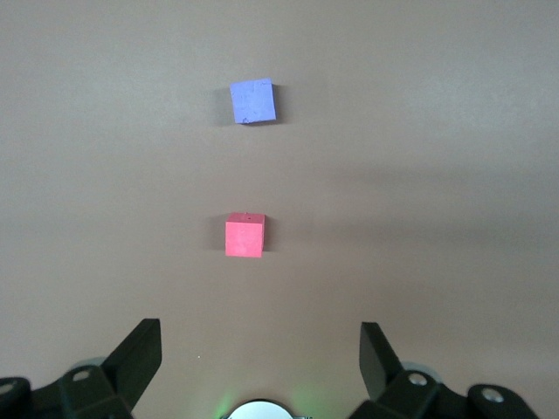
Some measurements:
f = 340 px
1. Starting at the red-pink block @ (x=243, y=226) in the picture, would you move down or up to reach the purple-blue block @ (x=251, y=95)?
up
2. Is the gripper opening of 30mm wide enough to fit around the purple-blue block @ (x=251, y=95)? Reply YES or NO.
NO
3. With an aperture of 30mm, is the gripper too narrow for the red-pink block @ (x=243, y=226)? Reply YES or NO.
YES
